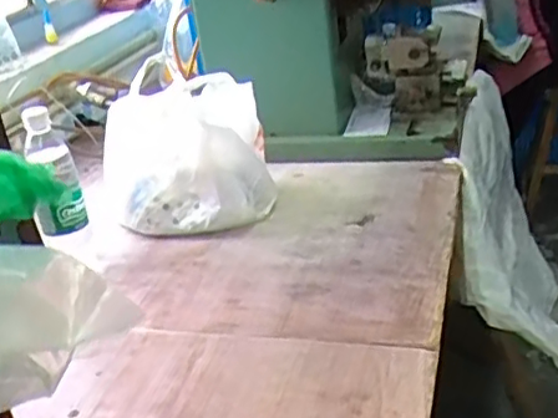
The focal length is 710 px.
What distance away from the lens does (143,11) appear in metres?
1.662

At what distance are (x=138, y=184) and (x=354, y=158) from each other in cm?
40.1

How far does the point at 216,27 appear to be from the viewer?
1176 millimetres

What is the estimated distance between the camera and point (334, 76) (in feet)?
3.579

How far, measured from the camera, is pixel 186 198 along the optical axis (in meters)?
1.002

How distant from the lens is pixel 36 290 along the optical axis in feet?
0.432

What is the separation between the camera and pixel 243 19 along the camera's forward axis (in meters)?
1.136

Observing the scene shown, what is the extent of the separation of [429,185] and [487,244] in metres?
0.122

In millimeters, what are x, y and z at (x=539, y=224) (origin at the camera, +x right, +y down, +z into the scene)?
(891, 53, 2442)

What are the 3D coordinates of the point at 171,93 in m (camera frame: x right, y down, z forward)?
(-0.145, -0.155, 0.954)

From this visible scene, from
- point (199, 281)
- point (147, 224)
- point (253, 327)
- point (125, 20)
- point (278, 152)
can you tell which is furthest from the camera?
point (125, 20)

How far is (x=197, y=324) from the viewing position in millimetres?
820

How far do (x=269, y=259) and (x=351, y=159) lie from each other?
36.0 cm

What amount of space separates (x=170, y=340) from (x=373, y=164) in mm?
530

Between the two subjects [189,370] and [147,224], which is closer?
[189,370]

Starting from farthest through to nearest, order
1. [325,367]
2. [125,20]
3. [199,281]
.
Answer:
[125,20] → [199,281] → [325,367]

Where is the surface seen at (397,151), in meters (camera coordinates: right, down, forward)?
(0.195, -0.095, 1.171)

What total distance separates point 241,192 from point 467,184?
1.164ft

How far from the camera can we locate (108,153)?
1.006 metres

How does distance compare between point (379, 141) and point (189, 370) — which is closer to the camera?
point (189, 370)

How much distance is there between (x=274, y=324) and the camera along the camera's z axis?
2.643 ft

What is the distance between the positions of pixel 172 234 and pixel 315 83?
0.344 metres

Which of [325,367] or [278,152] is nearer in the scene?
[325,367]
